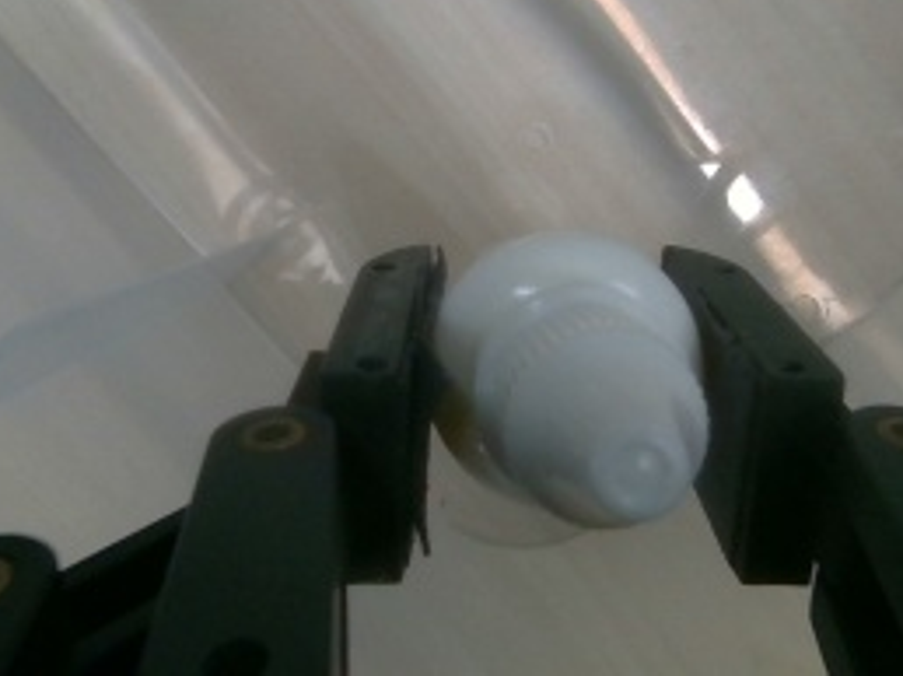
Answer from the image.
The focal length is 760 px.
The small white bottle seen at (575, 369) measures 0.028 m across.
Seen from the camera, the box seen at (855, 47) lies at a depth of 0.155 m.
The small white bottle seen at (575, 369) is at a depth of 0.072 m.
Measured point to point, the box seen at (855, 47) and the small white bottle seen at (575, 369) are 0.120 m apart.
